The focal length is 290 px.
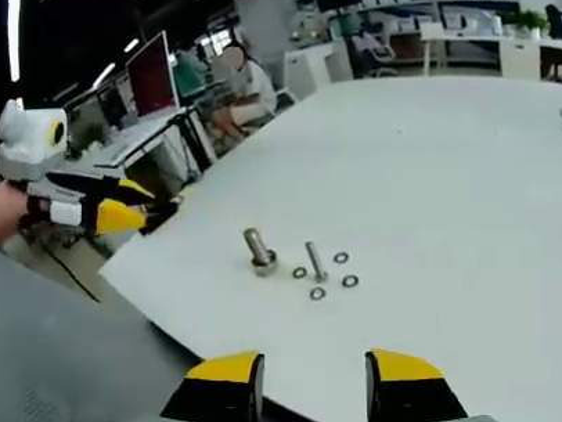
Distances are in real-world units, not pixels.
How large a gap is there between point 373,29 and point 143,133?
511.4 cm

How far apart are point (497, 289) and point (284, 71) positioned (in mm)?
3659

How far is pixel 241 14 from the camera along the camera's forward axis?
16.812 ft

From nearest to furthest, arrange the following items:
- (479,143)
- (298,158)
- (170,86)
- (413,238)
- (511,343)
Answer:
(511,343) → (413,238) → (479,143) → (298,158) → (170,86)

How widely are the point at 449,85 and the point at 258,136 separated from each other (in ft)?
2.257

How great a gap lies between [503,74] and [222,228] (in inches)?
116.99

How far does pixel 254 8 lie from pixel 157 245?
6187 millimetres

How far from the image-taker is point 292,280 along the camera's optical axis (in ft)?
1.210

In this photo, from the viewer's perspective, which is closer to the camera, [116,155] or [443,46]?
[116,155]

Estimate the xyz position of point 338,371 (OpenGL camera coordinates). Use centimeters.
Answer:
(5.3, -15.4, -24.7)

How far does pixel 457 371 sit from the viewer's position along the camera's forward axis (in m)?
0.199

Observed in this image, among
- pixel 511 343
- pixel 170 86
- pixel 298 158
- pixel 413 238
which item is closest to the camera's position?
pixel 511 343

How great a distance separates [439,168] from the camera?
0.460 m

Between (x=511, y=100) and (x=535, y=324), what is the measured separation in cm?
73.9

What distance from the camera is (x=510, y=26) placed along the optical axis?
191.8 cm

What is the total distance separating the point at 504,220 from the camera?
1.026 ft

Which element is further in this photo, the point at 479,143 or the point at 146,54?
the point at 146,54

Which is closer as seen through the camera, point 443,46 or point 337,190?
point 337,190

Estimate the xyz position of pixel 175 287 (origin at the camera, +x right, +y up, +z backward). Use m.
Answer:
(-0.171, -0.120, -0.439)

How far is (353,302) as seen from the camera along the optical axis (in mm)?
309

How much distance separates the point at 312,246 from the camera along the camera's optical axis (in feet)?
1.075

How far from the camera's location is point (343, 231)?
41.1cm

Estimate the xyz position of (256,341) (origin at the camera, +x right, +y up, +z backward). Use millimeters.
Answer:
(-29, -147, -309)
